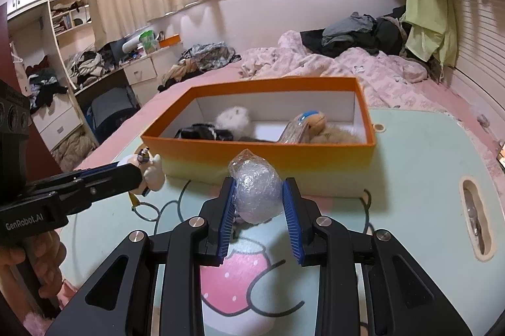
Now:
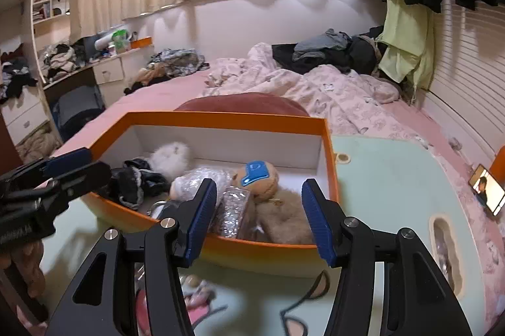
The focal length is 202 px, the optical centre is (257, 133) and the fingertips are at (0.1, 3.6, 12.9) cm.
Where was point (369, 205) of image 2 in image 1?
[403, 166]
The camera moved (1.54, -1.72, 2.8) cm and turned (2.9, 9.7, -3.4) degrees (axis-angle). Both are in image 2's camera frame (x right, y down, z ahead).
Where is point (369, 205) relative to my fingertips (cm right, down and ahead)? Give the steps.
Same point in image 1: (403, 166)
Lens distortion: too large to triangulate
Depth ~ 16.8 cm
Right of the camera ~ 11.1 cm
Down from the camera ~ 7.1 cm
From the fingertips = (right, down, depth) - fingertips = (11.1, 7.1, 16.8) - (0.1, 3.6, 12.9) = (11.0, 3.5, 3.9) cm
Would the fingertips close on that exact spot? no
